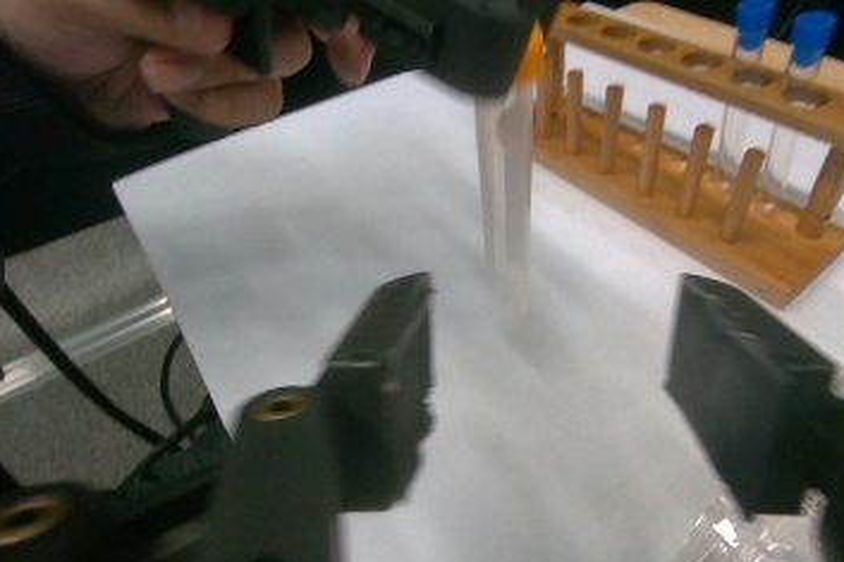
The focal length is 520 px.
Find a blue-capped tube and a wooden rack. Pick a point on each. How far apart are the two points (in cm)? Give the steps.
Blue-capped tube: at (814, 29), depth ≈ 23.1 cm
Wooden rack: at (771, 252), depth ≈ 28.2 cm
Difference across the image ≈ 9.6 cm
Depth difference = 28.2 - 23.1 = 5.1 cm
Straight-line distance = √(difference across the image² + depth difference²) = √(9.6² + 5.1²) = 10.9 cm
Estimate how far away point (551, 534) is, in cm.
20.5
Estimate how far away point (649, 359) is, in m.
0.258
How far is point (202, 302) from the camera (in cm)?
30.3
